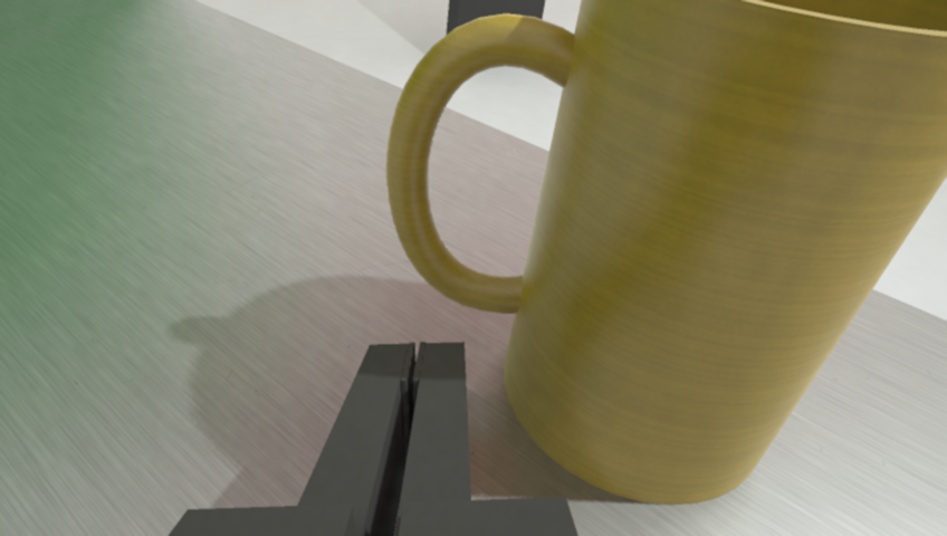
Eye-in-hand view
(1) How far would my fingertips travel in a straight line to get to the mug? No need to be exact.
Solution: Around 73 millimetres
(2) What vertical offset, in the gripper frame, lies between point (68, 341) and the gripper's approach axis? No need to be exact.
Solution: 3 millimetres up
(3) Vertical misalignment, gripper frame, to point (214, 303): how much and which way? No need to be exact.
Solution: 9 millimetres up
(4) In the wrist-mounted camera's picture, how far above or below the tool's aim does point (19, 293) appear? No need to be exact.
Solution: 13 millimetres up
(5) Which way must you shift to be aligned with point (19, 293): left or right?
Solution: Left
